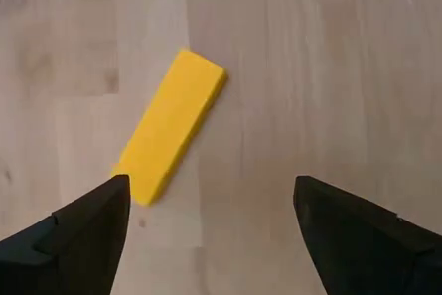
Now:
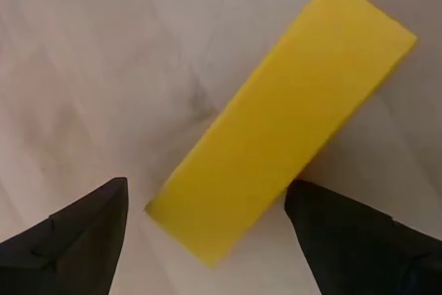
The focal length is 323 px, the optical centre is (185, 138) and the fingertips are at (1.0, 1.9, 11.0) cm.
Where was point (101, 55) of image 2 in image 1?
[77, 36]
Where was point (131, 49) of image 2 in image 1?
[94, 40]
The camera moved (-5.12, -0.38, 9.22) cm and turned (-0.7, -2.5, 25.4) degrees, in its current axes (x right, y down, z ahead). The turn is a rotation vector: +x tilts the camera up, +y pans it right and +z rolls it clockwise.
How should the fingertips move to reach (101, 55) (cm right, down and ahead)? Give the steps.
Match in image 1: (77, 36)
Lens distortion: small
Corrected for the turn = (77, 36) rotated by (0.7, 2.5, -25.4) degrees = (58, 86)
Disparity in x = 58 - 101 = -43 px
Pixels from centre = 58 - 185 = -127 px
Depth = (focal length * move right - pixels from centre * move ahead) / disparity = (323 * (-5.12) - (-127) * 9.22) / (-43) = (-1653.76 - (-1170.94)) / (-43) = -482.82 / (-43) = 11.2 cm
Right of the camera = (x - centre x) * depth / focal length = (101 - 185) * 11.2 / 323 = -2.9 cm
Down from the camera = (y - centre y) * depth / focal length = (55 - 138) * 11.2 / 323 = -2.9 cm
From the fingertips = (right, down, depth) - fingertips = (-2.9, -2.9, 11.2) - (1.0, 1.9, 11.0) = (-3.9, -4.8, 0.2) cm
Between the fingers? no
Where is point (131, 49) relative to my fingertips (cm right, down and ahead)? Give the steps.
Match in image 1: (94, 40)
Lens distortion: small
Corrected for the turn = (94, 40) rotated by (0.7, 2.5, -25.4) degrees = (75, 82)
Disparity in x = 75 - 131 = -56 px
Pixels from centre = 75 - 185 = -110 px
Depth = (focal length * move right - pixels from centre * move ahead) / disparity = (323 * (-5.12) - (-110) * 9.22) / (-56) = (-1653.76 - (-1014.2)) / (-56) = -639.56 / (-56) = 11.4 cm
Right of the camera = (x - centre x) * depth / focal length = (131 - 185) * 11.4 / 323 = -1.9 cm
Down from the camera = (y - centre y) * depth / focal length = (49 - 138) * 11.4 / 323 = -3.1 cm
From the fingertips = (right, down, depth) - fingertips = (-1.9, -3.1, 11.4) - (1.0, 1.9, 11.0) = (-2.9, -5.0, 0.4) cm
Between the fingers? no
